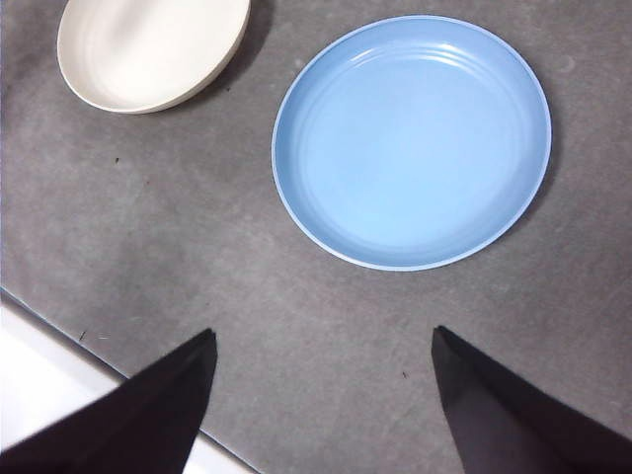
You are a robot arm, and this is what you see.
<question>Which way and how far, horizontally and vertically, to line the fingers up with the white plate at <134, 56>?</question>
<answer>18.1cm to the left and 7.7cm up.</answer>
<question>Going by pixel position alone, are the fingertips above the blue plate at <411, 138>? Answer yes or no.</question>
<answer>No.</answer>
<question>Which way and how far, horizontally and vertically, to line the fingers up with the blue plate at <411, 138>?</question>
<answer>6.8cm to the right and 1.7cm up.</answer>
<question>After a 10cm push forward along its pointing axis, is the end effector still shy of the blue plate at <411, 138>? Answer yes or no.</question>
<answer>Yes.</answer>
